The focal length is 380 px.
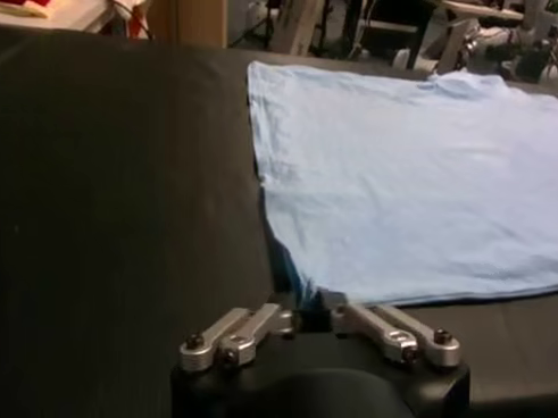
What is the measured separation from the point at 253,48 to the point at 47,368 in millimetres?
3514

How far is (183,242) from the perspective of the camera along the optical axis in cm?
26.5

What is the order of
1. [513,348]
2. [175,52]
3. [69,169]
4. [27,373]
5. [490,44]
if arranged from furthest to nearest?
[490,44] > [175,52] > [69,169] > [513,348] > [27,373]

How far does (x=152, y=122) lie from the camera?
39.2cm

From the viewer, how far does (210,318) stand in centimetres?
22.0

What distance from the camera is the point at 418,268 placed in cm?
25.9

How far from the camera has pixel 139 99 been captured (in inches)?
16.78

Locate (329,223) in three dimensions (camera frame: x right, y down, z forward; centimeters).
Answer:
(3.9, 1.1, 28.9)

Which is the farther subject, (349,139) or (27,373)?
(349,139)

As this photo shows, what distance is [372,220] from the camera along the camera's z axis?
0.975ft

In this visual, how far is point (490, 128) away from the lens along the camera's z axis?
0.487 meters

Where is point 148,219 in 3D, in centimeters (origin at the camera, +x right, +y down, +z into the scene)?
(-9.6, 0.8, 27.8)

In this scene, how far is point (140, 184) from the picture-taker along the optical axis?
0.309m

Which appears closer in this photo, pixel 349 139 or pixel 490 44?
pixel 349 139

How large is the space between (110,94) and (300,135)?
0.220 meters

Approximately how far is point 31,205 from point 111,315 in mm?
121

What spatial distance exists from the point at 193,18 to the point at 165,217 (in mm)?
1587

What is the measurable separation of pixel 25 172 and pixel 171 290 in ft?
0.567

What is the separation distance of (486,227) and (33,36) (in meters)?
0.622

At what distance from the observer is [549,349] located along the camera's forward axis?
0.225m

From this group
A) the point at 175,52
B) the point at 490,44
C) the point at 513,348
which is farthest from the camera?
the point at 490,44

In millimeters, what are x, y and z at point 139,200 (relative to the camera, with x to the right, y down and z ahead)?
(-108, -7, 293)

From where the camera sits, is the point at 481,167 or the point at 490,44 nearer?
the point at 481,167
